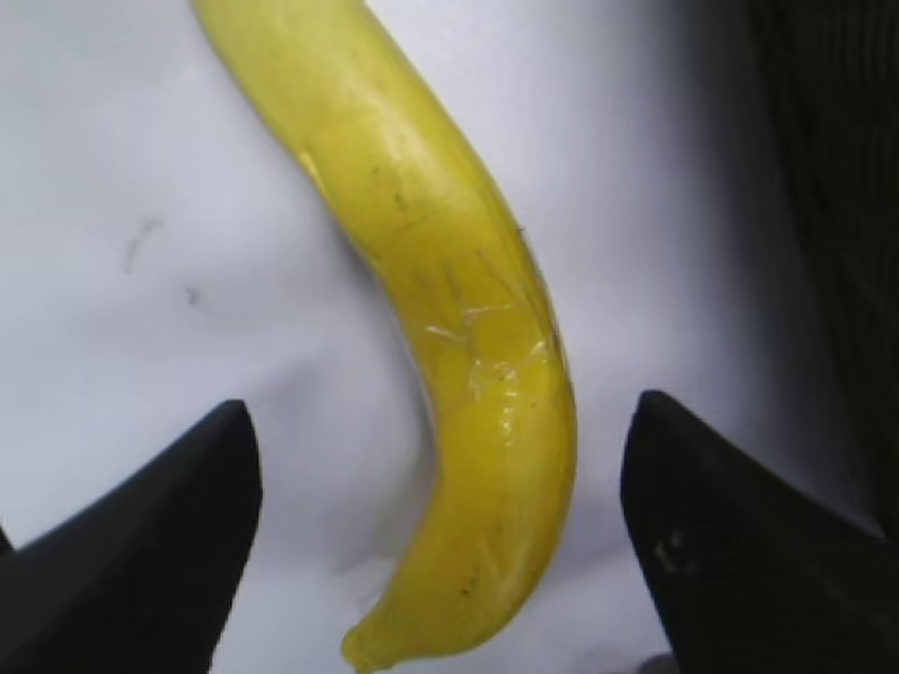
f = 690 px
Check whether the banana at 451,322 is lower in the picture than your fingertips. No.
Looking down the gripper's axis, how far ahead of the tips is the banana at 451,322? Around 12 millimetres forward.
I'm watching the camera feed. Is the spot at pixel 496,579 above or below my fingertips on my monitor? In the picture, the spot at pixel 496,579 is below the fingertips.
